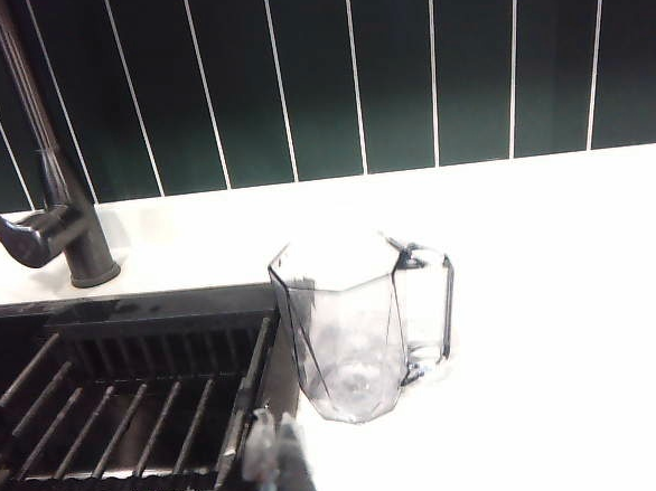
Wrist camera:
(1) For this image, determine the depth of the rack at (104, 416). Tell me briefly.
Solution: 44.7 cm or so.
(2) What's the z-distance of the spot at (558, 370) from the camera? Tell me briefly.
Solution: Roughly 33.4 cm from the viewpoint.
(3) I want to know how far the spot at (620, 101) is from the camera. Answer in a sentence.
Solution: I'd estimate 51.2 cm.
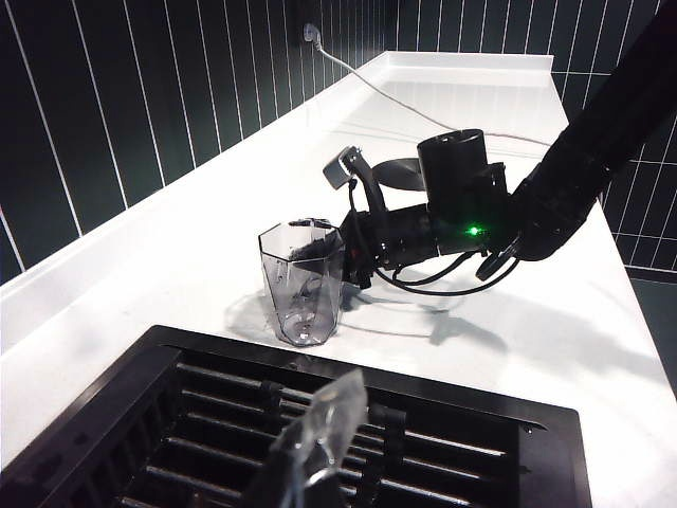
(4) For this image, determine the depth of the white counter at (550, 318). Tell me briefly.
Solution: 50.5 cm or so.
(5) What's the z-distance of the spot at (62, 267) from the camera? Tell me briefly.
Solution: Roughly 50.7 cm from the viewpoint.
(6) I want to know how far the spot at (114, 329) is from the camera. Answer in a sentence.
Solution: I'd estimate 49.1 cm.
